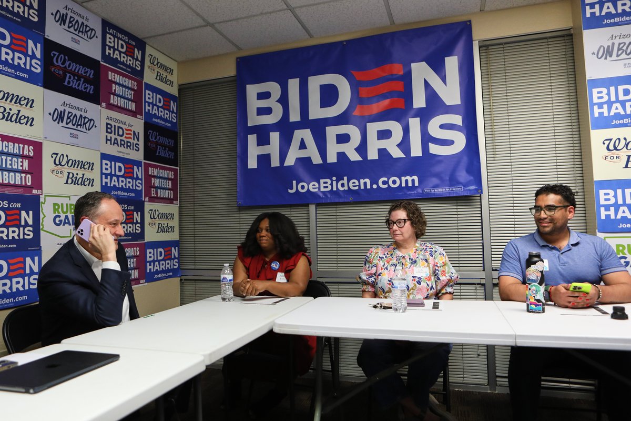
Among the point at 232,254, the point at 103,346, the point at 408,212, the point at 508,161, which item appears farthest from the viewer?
the point at 232,254

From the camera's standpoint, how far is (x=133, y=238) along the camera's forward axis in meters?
3.27

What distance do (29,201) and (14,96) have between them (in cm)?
64

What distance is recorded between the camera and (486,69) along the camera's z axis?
123 inches

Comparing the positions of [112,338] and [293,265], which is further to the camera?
[293,265]

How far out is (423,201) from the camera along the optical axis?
320cm

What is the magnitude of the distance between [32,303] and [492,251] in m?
3.20

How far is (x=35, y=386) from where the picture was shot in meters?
0.99

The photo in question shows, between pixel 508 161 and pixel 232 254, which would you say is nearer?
pixel 508 161

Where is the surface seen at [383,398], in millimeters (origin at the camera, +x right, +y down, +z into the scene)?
(365, 1012, 2139)

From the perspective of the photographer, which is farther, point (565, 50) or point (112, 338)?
point (565, 50)

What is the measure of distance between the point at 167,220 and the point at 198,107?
1.14 meters

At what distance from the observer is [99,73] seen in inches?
119

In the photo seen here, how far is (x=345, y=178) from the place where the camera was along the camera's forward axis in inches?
130

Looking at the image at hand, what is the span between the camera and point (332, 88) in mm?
3377

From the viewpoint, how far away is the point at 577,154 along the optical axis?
2.93 m

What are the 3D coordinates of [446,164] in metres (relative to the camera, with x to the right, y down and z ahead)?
(1.02, -0.36, 3.08)

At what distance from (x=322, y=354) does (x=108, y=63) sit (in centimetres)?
277

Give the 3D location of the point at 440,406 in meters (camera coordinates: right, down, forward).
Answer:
(0.86, 1.36, 2.74)

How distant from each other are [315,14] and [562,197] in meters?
2.18

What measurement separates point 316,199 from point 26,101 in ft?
6.93

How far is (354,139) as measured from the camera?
3.29 meters

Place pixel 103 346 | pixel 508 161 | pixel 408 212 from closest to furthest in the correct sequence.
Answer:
pixel 103 346 < pixel 408 212 < pixel 508 161
